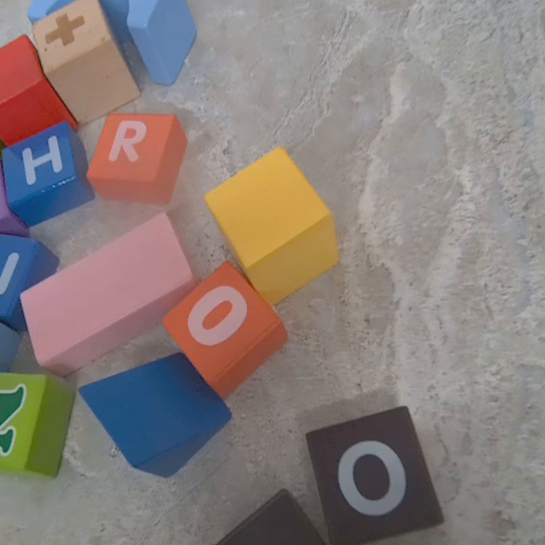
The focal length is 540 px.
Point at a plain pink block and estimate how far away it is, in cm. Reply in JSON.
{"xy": [89, 309], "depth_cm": 18.8}
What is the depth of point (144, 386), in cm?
17.2
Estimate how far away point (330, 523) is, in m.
0.147
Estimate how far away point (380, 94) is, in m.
0.210
